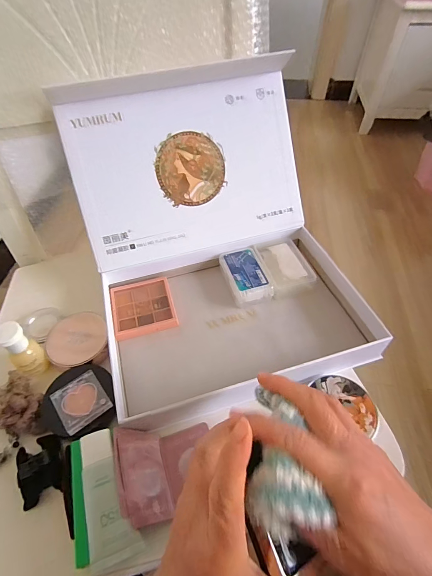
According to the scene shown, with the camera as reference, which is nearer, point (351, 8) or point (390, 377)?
point (390, 377)

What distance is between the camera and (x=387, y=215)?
3.727ft

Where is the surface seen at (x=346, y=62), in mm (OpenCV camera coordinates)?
(595, -1033, 1476)

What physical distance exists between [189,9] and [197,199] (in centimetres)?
20.9

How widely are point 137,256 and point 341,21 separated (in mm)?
1573

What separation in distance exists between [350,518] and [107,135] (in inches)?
16.63

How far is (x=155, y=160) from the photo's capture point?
1.313 ft

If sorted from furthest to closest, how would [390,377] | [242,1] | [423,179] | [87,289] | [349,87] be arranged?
1. [349,87]
2. [423,179]
3. [390,377]
4. [87,289]
5. [242,1]

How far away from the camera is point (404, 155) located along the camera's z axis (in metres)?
1.335

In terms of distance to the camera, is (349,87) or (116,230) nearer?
(116,230)

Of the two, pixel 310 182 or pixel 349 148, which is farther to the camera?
pixel 349 148

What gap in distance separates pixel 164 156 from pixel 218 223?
0.109m

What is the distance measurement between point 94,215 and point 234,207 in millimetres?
183

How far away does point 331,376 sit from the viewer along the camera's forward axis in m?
0.351

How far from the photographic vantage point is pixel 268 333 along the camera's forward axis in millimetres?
395

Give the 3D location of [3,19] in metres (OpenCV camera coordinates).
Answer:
(-0.219, -0.276, 0.318)

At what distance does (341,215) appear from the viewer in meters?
1.166

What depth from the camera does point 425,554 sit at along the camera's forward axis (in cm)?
17.6

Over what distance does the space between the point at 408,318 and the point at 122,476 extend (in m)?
0.864

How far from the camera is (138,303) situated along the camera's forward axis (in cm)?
41.0

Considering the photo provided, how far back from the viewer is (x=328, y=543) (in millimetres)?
181

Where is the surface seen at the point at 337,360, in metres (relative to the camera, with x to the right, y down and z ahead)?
(0.134, 0.079, 0.365)

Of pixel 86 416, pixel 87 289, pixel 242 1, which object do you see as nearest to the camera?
pixel 86 416
